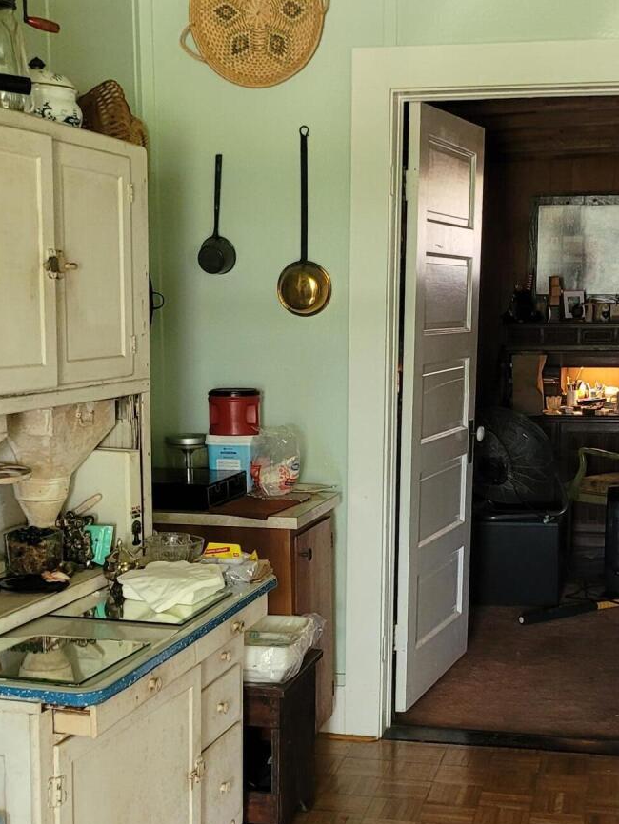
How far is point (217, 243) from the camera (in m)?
4.368
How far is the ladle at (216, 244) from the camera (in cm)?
440.5
